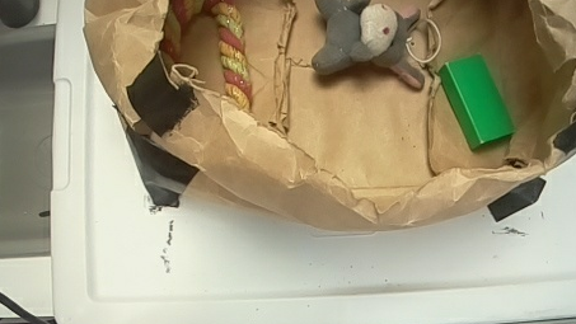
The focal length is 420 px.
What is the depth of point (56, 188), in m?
0.30
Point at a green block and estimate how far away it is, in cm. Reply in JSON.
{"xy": [468, 85], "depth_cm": 27.7}
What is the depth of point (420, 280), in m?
0.29
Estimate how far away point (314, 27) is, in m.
0.30
